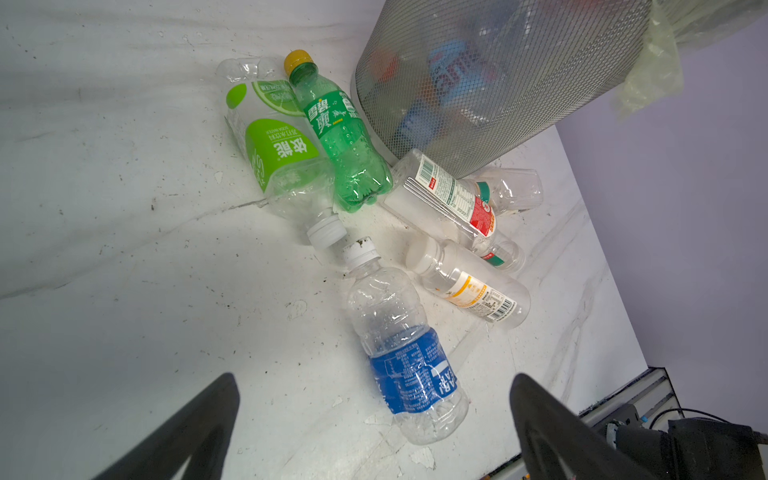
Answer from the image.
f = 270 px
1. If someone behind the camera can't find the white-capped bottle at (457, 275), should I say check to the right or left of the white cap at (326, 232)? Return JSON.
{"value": "right"}
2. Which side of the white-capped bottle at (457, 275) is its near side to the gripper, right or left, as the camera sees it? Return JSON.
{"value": "left"}
